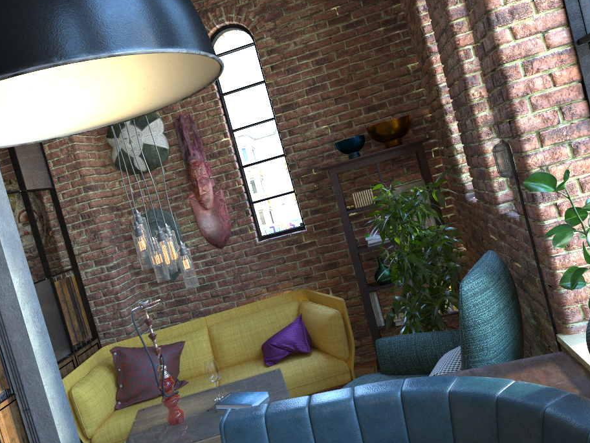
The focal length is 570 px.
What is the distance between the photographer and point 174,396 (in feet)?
10.3

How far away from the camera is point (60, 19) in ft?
2.27

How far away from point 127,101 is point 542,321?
6.79 feet

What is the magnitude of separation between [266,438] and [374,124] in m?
2.90

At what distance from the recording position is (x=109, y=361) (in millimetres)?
4261

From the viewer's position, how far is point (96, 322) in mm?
4541

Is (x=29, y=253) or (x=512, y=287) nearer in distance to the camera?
(x=512, y=287)

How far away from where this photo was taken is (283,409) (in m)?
2.16

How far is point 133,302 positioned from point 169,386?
5.61 feet

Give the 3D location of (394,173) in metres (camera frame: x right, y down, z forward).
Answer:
(0.76, -0.37, 4.49)

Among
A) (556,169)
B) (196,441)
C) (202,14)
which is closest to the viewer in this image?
(556,169)

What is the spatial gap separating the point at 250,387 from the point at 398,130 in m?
2.03

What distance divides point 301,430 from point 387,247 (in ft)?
8.56

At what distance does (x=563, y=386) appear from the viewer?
1874mm

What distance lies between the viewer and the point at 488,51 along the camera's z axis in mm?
2218

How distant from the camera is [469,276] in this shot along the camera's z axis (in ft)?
7.59

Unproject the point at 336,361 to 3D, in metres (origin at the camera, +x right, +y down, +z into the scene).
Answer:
(0.28, 0.96, 3.97)

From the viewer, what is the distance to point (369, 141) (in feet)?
14.7

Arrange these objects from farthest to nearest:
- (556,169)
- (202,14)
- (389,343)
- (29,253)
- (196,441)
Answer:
1. (29,253)
2. (202,14)
3. (389,343)
4. (196,441)
5. (556,169)

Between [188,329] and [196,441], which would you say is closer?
[196,441]

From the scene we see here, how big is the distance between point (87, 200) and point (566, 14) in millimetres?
3563

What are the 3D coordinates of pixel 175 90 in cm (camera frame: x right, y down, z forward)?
(-24, -26, 113)

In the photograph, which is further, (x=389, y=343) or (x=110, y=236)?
(x=110, y=236)
